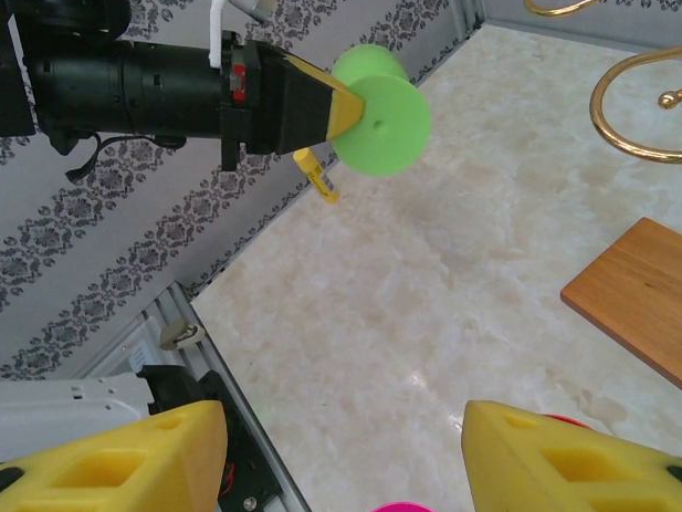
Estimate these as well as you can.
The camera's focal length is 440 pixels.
Operator: Depth order question: does the surface at x=175, y=335 come after the surface at x=113, y=84 going away from the camera? (yes/no)
Robot: Yes.
Operator: Distance of the surface at x=387, y=4 from camera < 200 cm? (yes/no)
Robot: Yes.
Operator: Which is closer to the camera if you compare the surface at x=52, y=208 and the surface at x=441, y=416?
Robot: The surface at x=441, y=416.
Operator: what depth is the surface at x=659, y=405 at
Robot: 37.6 cm.
Operator: What depth would a depth sensor at the camera report for the surface at x=72, y=117?
Robot: 25.8 cm.
Operator: Any idea how far the surface at x=113, y=84 is from the surface at x=387, y=4?
Robot: 60.5 cm.
